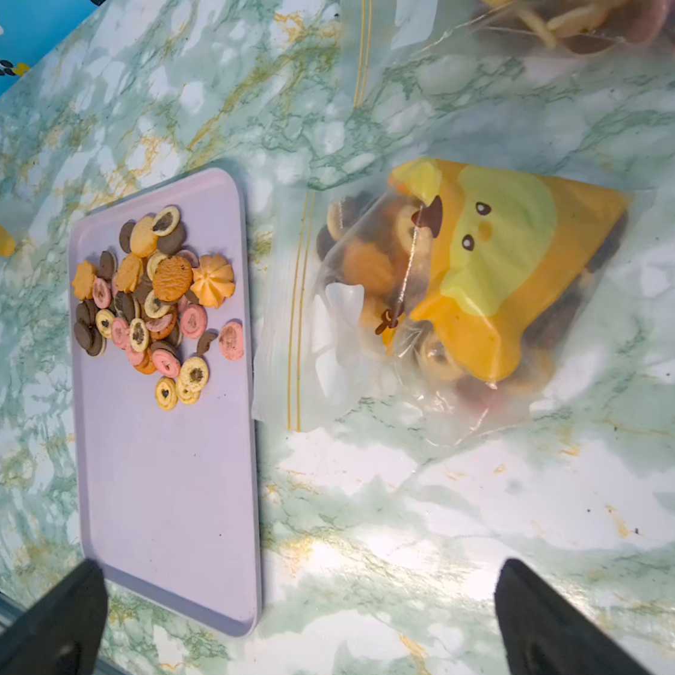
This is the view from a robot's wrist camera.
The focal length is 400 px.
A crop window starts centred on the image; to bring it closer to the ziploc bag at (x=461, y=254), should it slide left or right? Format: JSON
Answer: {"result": "right"}
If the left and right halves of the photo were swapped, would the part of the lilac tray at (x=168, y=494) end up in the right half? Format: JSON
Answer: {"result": "yes"}
